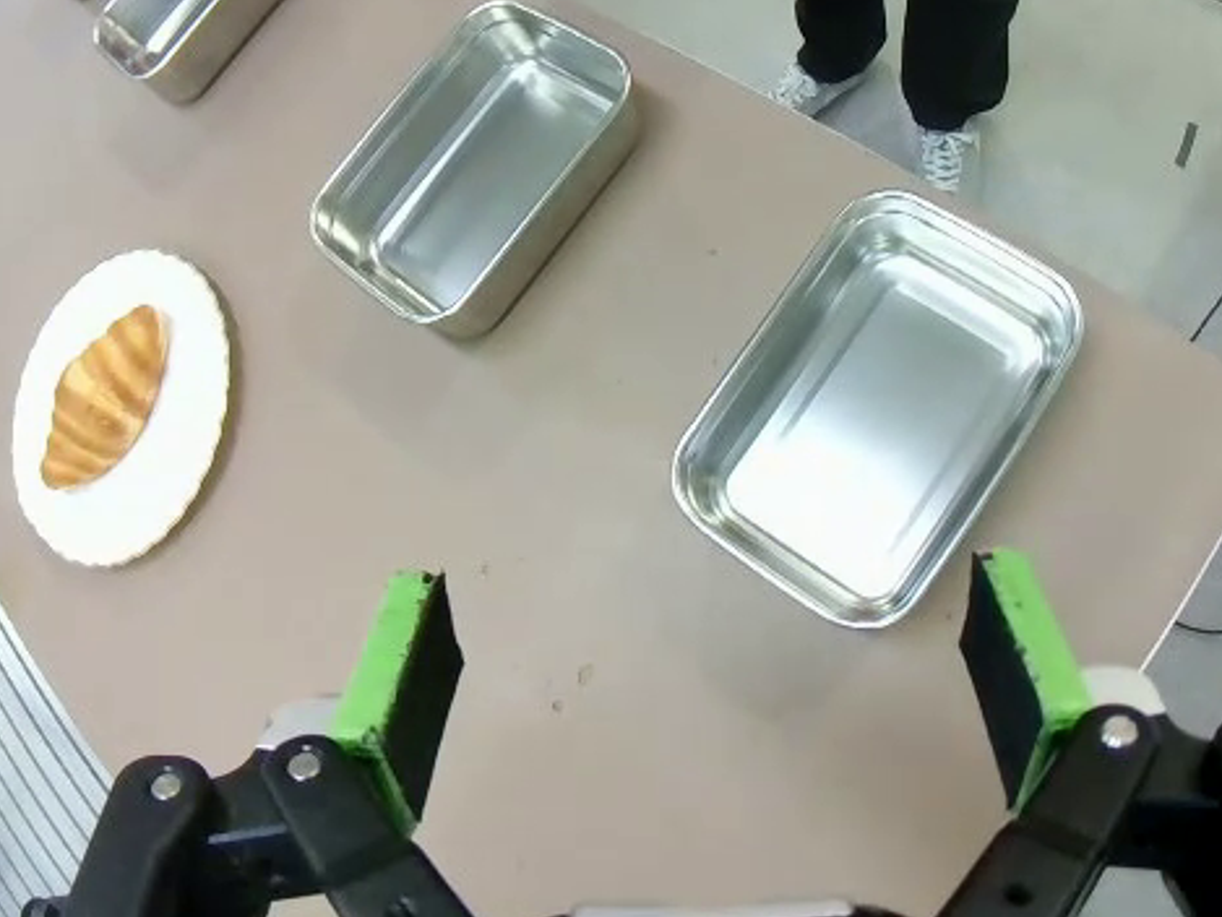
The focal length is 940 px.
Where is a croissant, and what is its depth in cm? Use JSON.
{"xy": [113, 384], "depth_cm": 54.3}
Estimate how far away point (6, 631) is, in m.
0.742
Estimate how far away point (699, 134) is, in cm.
53.4
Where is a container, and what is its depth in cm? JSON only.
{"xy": [470, 178], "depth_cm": 56.5}
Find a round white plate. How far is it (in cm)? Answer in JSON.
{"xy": [100, 522], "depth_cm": 54.3}
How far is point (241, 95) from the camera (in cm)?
64.2
